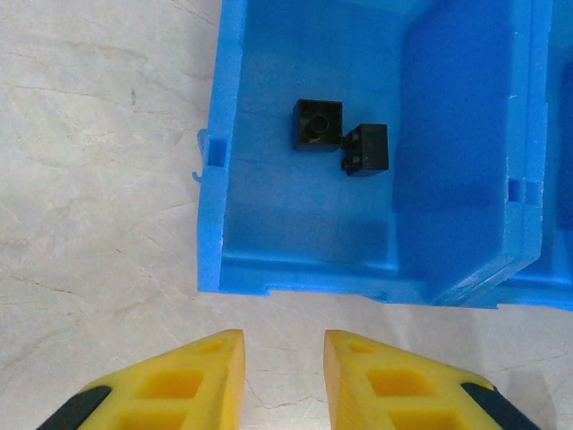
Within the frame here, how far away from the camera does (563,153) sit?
30.2cm

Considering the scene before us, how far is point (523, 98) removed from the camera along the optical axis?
0.559 ft

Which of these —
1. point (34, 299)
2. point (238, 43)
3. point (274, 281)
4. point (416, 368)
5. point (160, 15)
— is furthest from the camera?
point (160, 15)

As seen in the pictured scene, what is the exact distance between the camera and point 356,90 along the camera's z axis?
0.273 m

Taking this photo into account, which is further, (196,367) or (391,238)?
(391,238)

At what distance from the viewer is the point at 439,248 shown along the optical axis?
211mm

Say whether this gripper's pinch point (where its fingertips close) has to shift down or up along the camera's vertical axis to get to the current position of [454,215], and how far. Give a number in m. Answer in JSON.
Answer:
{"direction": "up", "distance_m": 0.036}

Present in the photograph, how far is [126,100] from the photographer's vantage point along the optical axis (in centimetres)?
24.3

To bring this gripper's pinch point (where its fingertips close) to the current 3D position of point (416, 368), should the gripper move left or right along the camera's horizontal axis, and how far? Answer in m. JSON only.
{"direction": "right", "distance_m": 0.026}

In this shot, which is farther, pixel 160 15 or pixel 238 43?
pixel 160 15

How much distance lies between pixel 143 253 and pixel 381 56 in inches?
9.27

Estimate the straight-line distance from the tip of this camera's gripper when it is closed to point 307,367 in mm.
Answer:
184

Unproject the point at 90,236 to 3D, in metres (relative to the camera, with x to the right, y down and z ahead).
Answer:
(-0.129, 0.014, 0.236)

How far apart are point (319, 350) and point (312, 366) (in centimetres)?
1.3

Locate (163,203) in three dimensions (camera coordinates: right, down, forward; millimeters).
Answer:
(-82, -9, 245)

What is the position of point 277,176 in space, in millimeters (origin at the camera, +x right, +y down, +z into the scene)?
(-3, -29, 257)

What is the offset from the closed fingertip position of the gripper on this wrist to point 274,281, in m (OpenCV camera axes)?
(-0.005, 0.002, 0.108)

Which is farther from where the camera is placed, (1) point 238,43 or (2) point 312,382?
(2) point 312,382

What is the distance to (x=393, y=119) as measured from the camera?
0.909 ft

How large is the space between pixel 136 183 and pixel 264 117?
0.335 ft

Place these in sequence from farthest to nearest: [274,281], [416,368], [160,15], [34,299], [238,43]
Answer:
[160,15], [34,299], [274,281], [238,43], [416,368]

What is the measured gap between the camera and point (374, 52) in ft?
0.912

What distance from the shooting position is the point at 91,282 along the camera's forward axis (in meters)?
0.235

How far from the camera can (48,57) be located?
236 millimetres

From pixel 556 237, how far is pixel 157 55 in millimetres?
353

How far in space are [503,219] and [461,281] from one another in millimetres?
42

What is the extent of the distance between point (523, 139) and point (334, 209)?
0.414 feet
